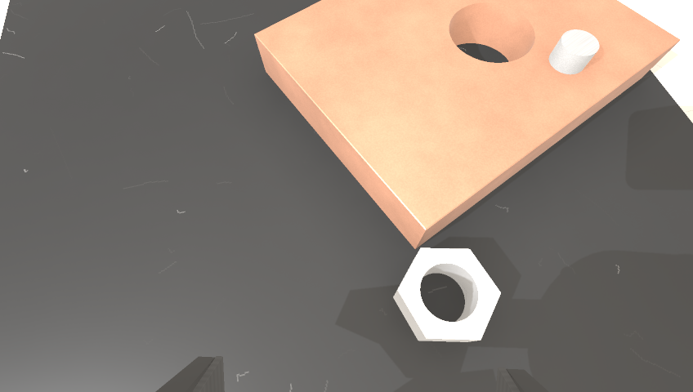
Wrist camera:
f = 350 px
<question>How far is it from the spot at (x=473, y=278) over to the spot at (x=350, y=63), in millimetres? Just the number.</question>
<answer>129</answer>
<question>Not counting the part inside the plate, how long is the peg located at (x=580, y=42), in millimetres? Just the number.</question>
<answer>13</answer>
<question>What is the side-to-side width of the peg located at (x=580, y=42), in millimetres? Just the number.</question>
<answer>19</answer>
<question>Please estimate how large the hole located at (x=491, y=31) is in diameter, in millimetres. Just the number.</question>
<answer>49</answer>
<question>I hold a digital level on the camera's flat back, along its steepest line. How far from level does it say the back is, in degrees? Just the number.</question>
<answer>25</answer>
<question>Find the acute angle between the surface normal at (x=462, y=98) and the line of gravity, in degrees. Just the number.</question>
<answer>0</answer>
